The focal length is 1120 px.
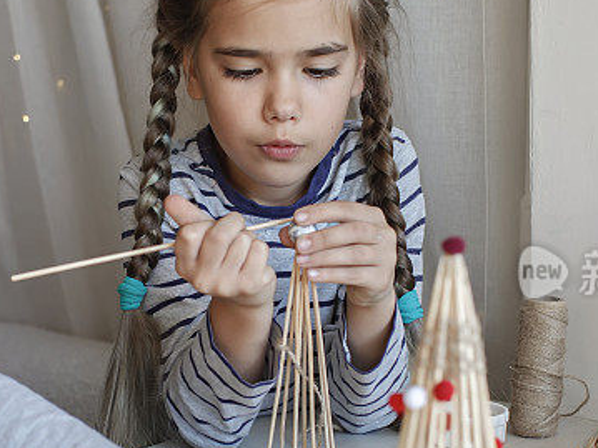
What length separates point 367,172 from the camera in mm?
1281

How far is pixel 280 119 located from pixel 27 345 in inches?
36.8

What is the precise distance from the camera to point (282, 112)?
3.72ft

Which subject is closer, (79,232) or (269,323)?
(269,323)

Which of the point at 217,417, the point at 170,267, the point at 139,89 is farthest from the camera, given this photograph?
the point at 139,89

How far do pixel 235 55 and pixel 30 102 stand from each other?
783 mm

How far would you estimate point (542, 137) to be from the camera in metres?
1.19

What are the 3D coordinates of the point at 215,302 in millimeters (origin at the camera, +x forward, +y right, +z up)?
(1137, -85, -80)

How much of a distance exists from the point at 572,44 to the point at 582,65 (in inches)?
1.0

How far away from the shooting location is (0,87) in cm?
192

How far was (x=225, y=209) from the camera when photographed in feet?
4.19

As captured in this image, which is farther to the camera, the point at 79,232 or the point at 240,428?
the point at 79,232

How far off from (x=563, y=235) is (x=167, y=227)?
471mm

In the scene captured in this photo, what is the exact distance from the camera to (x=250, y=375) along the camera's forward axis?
1138 millimetres

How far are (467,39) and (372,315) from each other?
37 cm

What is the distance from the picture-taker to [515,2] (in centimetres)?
127

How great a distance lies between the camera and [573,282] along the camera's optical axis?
1.17 meters

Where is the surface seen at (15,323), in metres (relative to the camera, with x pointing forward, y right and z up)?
(2.03, -0.52, -0.18)

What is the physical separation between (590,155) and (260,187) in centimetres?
36

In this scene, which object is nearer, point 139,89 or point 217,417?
point 217,417

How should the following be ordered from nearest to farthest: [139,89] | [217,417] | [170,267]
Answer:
[217,417]
[170,267]
[139,89]

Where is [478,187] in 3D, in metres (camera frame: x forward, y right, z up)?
(1.32, 0.21, 0.04)

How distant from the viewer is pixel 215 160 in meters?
1.32
